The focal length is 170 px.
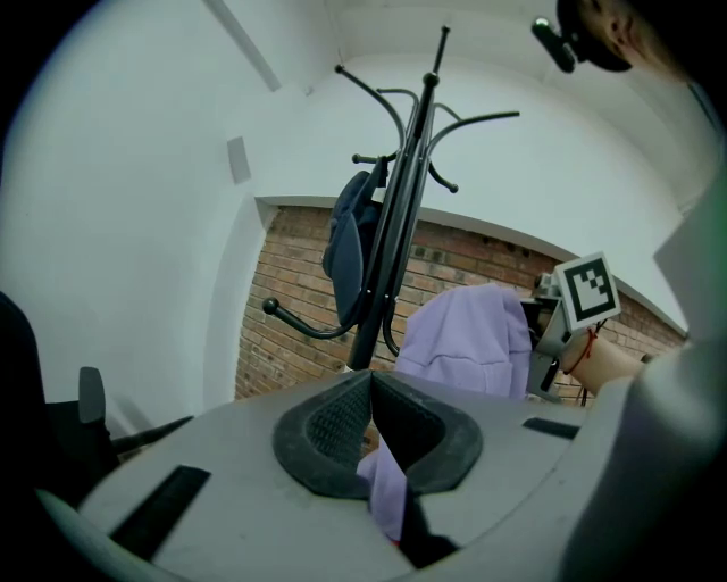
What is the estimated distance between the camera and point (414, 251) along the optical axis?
645 millimetres

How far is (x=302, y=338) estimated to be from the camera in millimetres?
704

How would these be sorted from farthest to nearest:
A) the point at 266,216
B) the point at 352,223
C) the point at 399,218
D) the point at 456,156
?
1. the point at 266,216
2. the point at 456,156
3. the point at 399,218
4. the point at 352,223

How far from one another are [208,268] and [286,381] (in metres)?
0.63

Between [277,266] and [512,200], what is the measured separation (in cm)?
100.8

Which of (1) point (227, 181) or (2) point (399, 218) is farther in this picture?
(1) point (227, 181)

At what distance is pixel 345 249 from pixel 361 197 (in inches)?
3.76

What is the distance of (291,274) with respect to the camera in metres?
0.76

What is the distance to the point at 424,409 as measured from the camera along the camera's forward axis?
0.06 metres

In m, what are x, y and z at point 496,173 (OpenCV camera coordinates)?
(0.467, -0.414, 0.450)

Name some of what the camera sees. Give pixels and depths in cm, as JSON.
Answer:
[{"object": "dark blue garment", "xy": [347, 244], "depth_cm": 20.5}]

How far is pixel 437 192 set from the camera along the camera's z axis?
0.50m

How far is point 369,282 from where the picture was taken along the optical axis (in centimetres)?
22.6

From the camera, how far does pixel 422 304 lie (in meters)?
0.61

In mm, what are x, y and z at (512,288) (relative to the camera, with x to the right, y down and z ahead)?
(563, -6, 537)

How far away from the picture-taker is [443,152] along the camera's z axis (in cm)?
50.7

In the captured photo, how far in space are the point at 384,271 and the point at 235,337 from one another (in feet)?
3.12

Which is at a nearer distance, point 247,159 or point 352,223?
point 352,223
